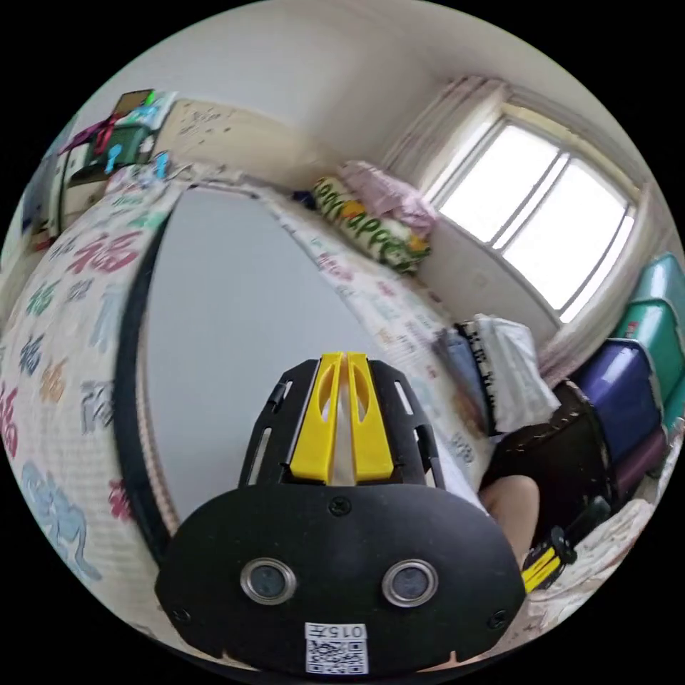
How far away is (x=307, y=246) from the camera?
1.22 m

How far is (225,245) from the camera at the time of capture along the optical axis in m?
0.73

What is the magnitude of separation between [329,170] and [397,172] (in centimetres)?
100.9

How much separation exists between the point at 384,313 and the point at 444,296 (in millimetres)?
1587

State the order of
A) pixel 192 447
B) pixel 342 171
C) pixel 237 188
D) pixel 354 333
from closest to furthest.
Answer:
pixel 192 447, pixel 354 333, pixel 237 188, pixel 342 171

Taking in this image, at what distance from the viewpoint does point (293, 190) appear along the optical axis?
7.794 ft

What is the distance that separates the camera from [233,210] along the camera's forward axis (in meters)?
1.07

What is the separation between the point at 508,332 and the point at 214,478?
1.35 meters

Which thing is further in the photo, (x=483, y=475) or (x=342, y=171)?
(x=342, y=171)

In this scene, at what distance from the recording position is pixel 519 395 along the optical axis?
74.9 cm

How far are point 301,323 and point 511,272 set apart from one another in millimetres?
2349

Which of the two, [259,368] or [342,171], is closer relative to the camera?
[259,368]

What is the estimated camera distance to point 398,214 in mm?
1729

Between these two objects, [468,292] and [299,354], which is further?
[468,292]

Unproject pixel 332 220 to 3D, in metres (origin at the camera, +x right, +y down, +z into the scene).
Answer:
(-0.145, -1.542, 2.089)

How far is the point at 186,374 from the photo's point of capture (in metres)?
0.35

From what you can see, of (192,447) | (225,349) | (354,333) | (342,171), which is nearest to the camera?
(192,447)

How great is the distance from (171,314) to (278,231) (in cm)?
99.5

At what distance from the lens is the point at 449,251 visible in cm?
209.6

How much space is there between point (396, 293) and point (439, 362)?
0.71m

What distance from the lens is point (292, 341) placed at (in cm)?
58.1

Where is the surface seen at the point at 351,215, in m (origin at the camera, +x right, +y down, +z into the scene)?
(0.075, -1.446, 1.880)

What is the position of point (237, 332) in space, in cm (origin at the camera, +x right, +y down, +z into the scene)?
(-28.8, -5.0, 49.6)
